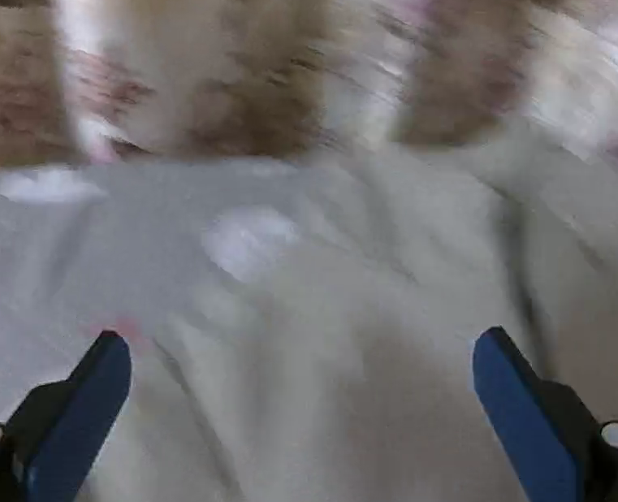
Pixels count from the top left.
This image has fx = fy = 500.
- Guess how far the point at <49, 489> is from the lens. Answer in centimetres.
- Somewhere near 7.1 cm.
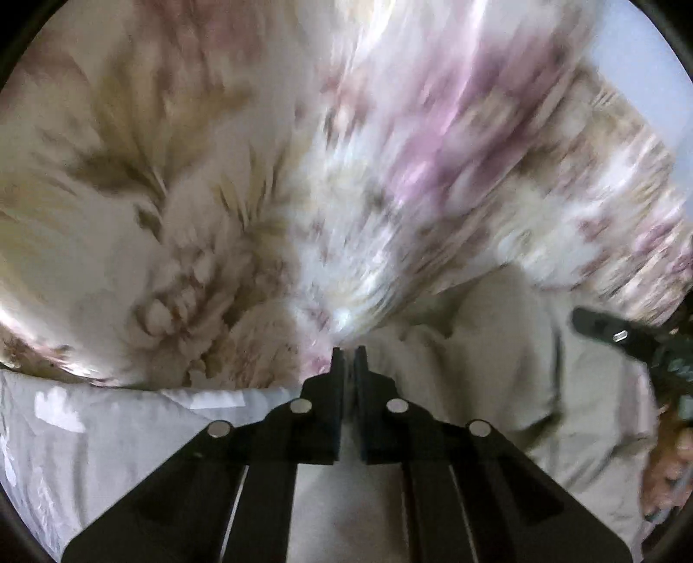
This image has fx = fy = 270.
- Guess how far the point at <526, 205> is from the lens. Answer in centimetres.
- Somewhere near 24.4 cm.
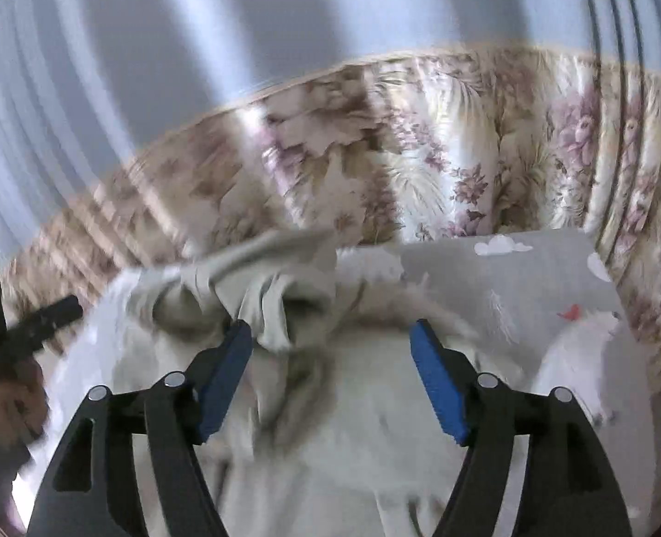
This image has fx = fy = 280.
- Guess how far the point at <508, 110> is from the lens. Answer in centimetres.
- Somewhere near 33.2 cm.
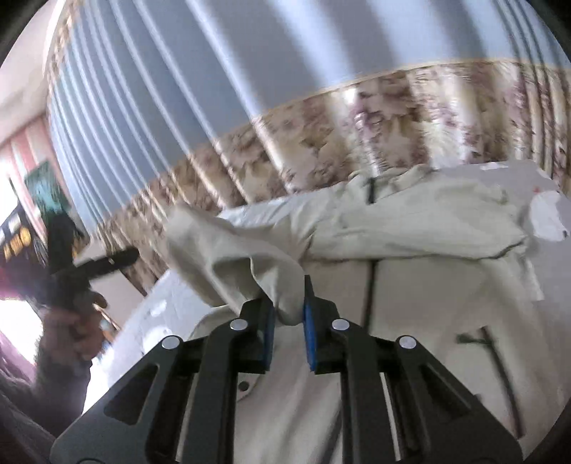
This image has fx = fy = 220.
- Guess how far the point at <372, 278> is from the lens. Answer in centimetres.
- Somewhere near 27.8 cm.
